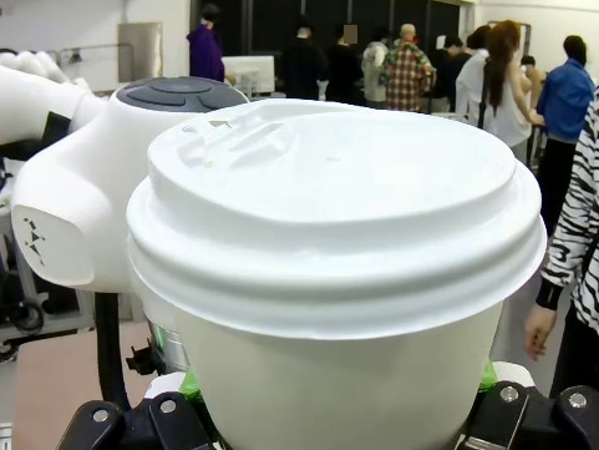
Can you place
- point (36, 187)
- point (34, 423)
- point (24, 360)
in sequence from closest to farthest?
1. point (36, 187)
2. point (34, 423)
3. point (24, 360)

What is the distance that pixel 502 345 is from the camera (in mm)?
2195

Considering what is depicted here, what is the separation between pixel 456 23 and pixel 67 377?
28.236 feet

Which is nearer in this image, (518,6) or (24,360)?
(24,360)

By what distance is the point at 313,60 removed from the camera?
4098 mm

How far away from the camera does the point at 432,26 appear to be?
289.81 inches

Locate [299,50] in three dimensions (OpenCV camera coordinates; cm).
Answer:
(-0.7, -164.5, 407.1)

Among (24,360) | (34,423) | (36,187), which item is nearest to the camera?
(36,187)

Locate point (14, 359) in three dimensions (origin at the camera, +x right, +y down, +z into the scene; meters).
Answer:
(-1.419, 0.673, 1.873)

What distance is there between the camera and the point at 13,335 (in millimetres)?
1856

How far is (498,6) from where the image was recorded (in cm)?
668.9

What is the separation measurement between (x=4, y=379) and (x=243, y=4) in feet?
19.475

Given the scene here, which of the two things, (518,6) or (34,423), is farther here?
(518,6)

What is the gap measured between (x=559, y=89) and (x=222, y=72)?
292.3cm

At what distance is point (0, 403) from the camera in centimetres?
160.4

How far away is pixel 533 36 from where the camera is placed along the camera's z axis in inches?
245.26

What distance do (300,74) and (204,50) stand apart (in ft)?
3.072

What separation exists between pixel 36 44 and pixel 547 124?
20.074ft

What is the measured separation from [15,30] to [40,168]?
6553mm

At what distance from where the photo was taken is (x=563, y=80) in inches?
109.20

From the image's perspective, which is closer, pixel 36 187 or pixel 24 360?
pixel 36 187

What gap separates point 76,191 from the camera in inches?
8.21

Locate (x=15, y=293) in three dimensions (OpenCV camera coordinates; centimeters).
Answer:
(-141.2, 34.7, 193.1)
